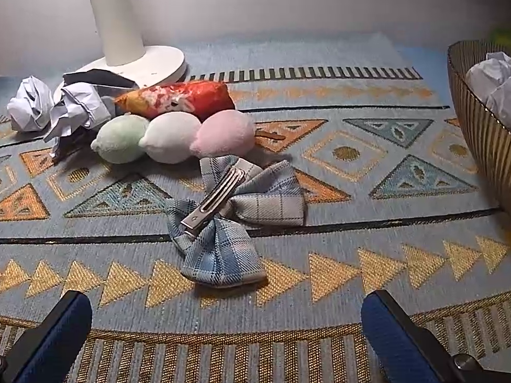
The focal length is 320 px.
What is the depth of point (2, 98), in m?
0.392
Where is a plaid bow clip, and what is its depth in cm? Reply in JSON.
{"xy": [219, 253], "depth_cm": 15.5}
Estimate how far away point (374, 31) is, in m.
0.355
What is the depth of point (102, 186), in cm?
21.6
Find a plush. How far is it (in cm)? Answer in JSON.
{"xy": [117, 139], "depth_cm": 20.6}
